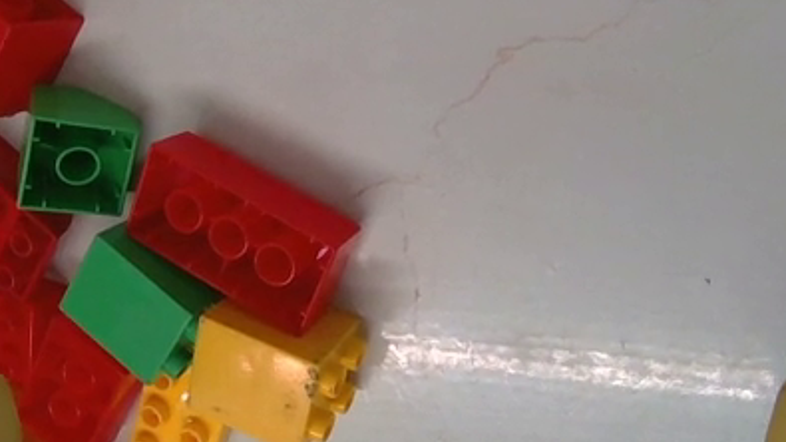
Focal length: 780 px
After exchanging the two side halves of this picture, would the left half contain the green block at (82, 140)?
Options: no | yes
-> no
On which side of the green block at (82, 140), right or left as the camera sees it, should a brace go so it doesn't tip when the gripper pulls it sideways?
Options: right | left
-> right
